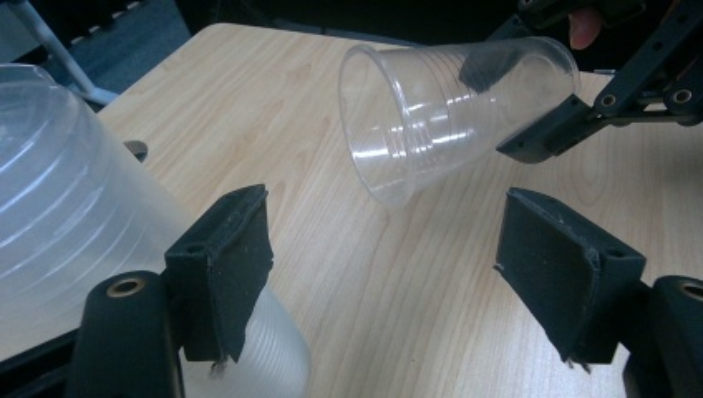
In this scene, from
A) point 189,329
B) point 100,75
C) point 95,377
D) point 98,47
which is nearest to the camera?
point 95,377

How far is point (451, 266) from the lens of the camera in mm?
238

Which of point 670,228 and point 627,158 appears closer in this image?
point 670,228

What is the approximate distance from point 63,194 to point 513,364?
216mm

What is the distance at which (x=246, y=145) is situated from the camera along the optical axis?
0.33m

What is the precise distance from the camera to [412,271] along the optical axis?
0.24m

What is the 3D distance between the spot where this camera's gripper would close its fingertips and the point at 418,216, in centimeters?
15.8

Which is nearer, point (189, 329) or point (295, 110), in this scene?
point (189, 329)

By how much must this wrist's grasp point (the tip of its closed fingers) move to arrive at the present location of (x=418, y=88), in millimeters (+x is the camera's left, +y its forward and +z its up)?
(-15, 22, 48)

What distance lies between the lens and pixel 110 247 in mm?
79

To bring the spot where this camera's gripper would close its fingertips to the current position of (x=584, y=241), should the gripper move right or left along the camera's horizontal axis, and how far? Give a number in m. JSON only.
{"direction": "right", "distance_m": 0.036}

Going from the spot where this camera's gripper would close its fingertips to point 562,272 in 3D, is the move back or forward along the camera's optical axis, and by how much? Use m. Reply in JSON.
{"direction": "back", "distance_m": 0.037}

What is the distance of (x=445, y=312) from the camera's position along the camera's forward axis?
21.9 cm

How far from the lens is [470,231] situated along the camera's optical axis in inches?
9.95

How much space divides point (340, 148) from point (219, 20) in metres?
1.21

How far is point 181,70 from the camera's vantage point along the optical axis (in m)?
0.42

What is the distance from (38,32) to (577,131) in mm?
1726

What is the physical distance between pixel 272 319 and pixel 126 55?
6.453ft

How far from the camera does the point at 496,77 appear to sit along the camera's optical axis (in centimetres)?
14.8

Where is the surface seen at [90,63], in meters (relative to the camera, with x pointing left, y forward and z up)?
(1.214, 1.664, 0.631)

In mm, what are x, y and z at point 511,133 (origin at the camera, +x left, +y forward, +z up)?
(-73, 161, 29)

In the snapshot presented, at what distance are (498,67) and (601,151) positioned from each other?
0.20m

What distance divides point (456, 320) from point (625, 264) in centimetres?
16.4

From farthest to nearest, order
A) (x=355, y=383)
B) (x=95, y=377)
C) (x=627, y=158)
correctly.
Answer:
(x=627, y=158)
(x=355, y=383)
(x=95, y=377)

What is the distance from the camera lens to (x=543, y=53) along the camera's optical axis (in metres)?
0.16

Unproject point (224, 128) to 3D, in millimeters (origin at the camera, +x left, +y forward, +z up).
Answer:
(122, 350, 69)
